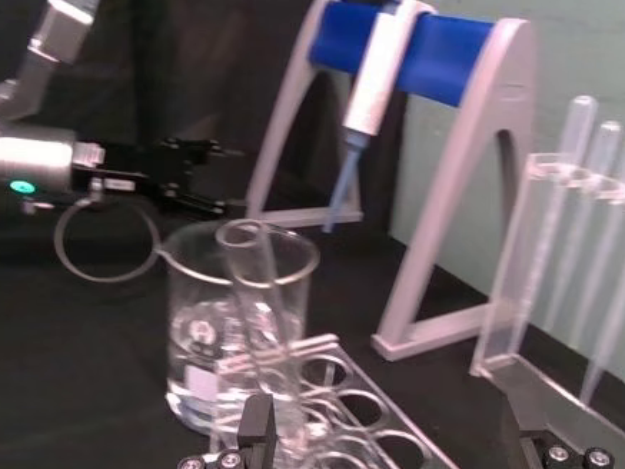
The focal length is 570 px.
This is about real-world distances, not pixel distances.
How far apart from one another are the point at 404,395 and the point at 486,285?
59.8 centimetres

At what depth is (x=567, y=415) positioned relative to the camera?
419 millimetres

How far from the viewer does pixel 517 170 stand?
1.498ft

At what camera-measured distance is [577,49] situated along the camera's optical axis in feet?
2.537

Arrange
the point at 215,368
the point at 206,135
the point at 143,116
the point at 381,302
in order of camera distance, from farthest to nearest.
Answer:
the point at 206,135
the point at 143,116
the point at 381,302
the point at 215,368

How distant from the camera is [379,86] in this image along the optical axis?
1.601ft

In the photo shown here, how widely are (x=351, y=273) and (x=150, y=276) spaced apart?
0.685 ft

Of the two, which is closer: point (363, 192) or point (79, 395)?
point (79, 395)

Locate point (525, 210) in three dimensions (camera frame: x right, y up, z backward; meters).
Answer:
(0.155, 0.017, -0.401)

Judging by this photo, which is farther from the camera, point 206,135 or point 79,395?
point 206,135

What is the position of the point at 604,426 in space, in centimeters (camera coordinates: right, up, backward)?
(21.8, -14.4, -40.7)

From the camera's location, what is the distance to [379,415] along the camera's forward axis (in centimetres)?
39.9

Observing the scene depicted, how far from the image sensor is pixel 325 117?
3.478 feet

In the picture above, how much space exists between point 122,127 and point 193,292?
0.659 m

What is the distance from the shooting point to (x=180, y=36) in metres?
0.907

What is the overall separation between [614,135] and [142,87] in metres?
0.748

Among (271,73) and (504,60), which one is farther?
(271,73)

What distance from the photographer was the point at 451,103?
0.441 meters

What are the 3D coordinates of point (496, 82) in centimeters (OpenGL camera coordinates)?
(13.6, 11.2, -40.5)

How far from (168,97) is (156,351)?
597mm

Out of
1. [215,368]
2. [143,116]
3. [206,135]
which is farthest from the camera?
[206,135]

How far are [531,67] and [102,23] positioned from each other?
65.1 cm

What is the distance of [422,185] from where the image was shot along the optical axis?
1.086 m
